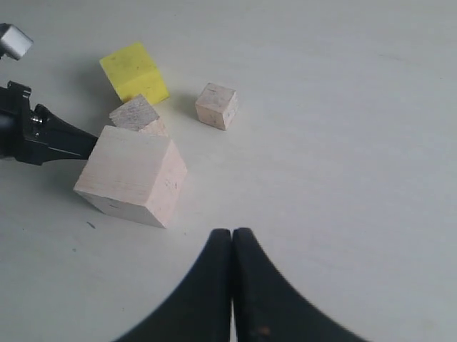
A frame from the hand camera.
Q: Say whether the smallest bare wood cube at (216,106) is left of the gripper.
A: yes
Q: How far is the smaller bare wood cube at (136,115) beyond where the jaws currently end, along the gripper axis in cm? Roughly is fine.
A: 31 cm
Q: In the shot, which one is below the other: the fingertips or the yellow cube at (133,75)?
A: the fingertips
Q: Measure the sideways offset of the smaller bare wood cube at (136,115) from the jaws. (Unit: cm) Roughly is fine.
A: 11 cm to the left
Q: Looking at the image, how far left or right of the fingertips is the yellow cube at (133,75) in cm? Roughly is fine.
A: 12 cm to the left
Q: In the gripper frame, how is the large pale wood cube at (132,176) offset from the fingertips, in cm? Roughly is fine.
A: 9 cm to the left, then 7 cm down, then 23 cm forward
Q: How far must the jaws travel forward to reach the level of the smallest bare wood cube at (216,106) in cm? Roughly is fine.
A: 33 cm
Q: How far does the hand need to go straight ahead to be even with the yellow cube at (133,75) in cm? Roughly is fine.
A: 36 cm
